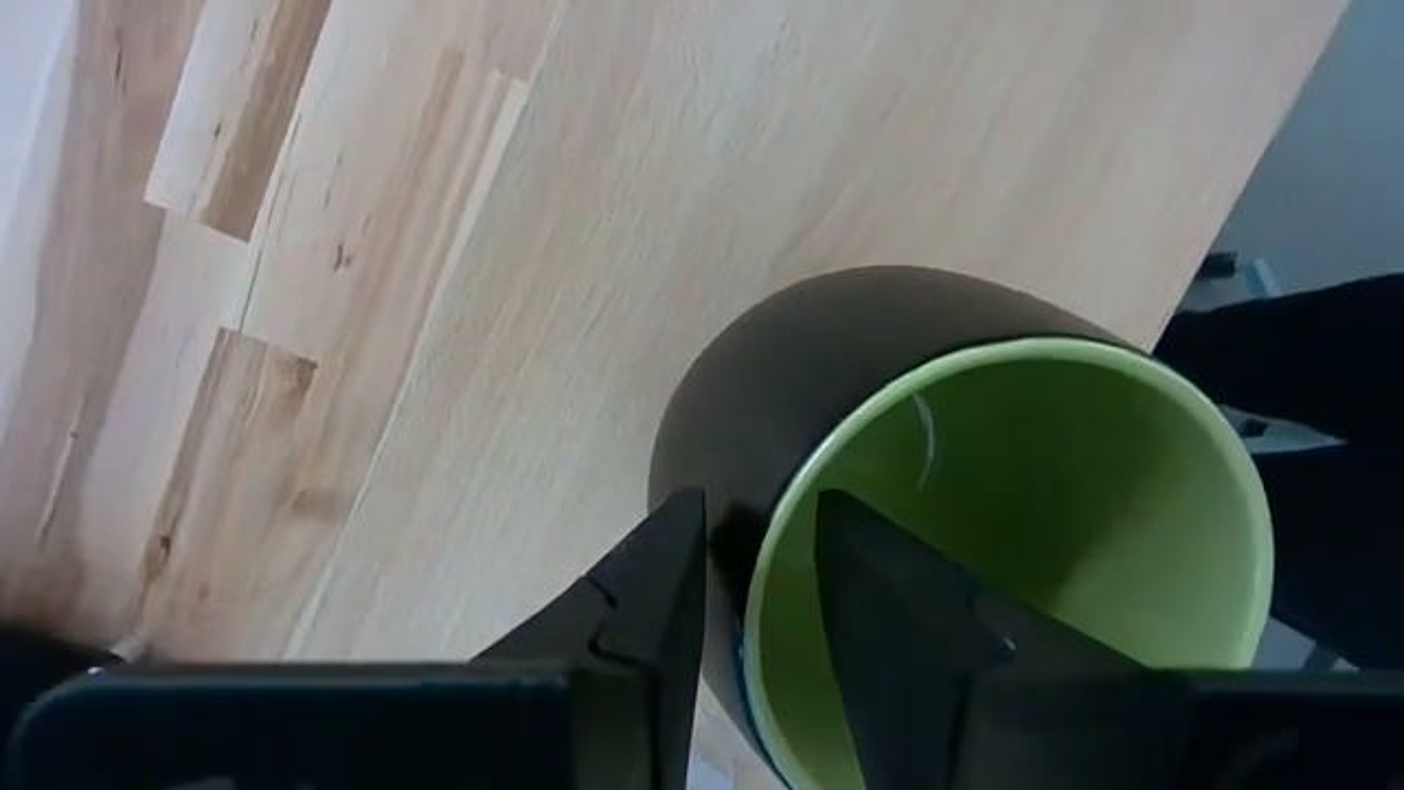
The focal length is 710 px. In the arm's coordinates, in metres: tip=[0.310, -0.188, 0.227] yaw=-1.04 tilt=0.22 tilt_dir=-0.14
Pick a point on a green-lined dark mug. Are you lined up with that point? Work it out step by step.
Green-lined dark mug: pixel (904, 385)
Where the gripper would land: (697, 411)
Offset right in the image ≈ 0.013 m
Offset up in the image ≈ 0.025 m
Image right, in the arm's axes = (cos(yaw), sin(yaw)) = (cos(-1.04), sin(-1.04)) = (0.506, -0.862)
Image up, in the arm's axes = (-sin(yaw), cos(yaw)) = (0.862, 0.506)
Move = offset right × image right + offset up × image up = 0.013 × (0.506, -0.862) + 0.025 × (0.862, 0.506) = (0.028, 0.001) m
New position = tip + move = (0.310, -0.188) + (0.028, 0.001) = (0.338, -0.187) m
Length of the move = √(0.028² + 0.001²) = 0.028 m
Lined up (within 0.02 m)? 0.028 ≥ 0.02, so no
